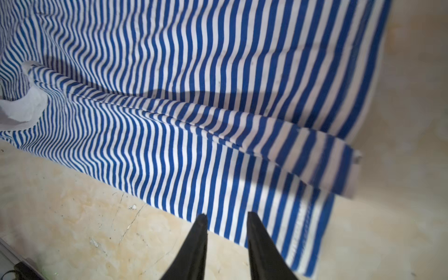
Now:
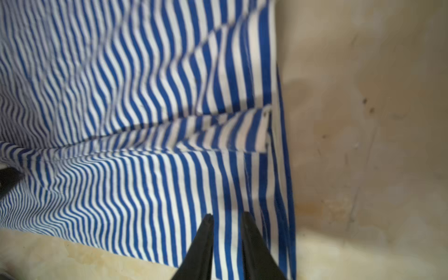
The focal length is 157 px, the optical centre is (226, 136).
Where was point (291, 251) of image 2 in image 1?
out of view
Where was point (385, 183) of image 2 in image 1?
out of view
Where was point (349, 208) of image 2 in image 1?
out of view
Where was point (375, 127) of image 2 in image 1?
out of view
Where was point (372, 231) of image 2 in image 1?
out of view
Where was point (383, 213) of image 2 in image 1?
out of view
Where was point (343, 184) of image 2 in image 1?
out of view
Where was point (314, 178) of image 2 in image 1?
out of view
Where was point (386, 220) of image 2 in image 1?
out of view
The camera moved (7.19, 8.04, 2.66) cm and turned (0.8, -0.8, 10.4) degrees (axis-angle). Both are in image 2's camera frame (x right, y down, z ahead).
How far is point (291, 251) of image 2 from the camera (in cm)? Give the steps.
Match in image 1: out of view, so can't triangulate
Estimated depth ≈ 9.9 cm
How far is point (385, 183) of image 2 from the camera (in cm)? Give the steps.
Match in image 1: out of view, so can't triangulate
Estimated depth ≈ 8.0 cm
